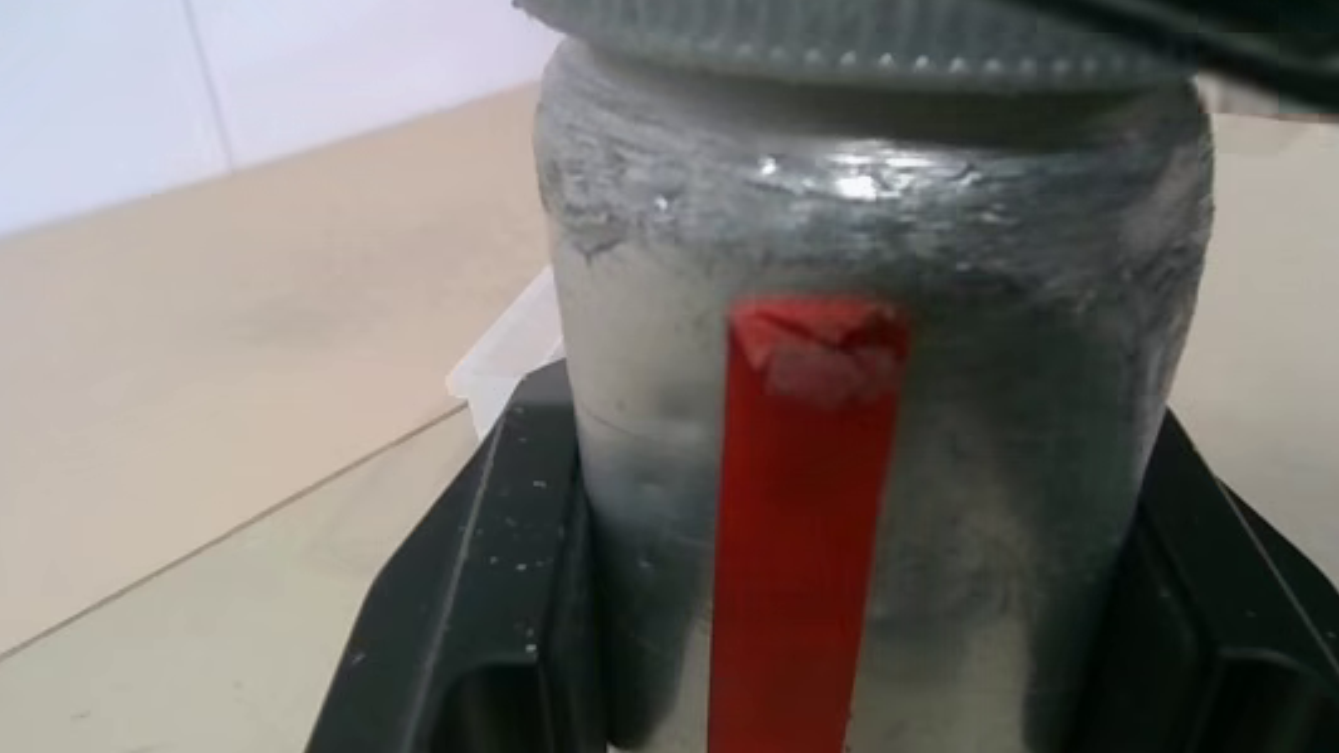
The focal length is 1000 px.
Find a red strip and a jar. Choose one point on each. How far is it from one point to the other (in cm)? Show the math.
Red strip: at (791, 593), depth ≈ 6.0 cm
Jar: at (867, 469), depth ≈ 5.7 cm
Difference across the image ≈ 0.9 cm
Depth difference = 6.0 - 5.7 = 0.3 cm
Distance = sqrt(difference across the image^2 + depth difference^2) = sqrt(0.9^2 + 0.3^2) = 0.9 cm
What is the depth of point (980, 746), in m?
0.069
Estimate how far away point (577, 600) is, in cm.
6.6
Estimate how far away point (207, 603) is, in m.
0.266
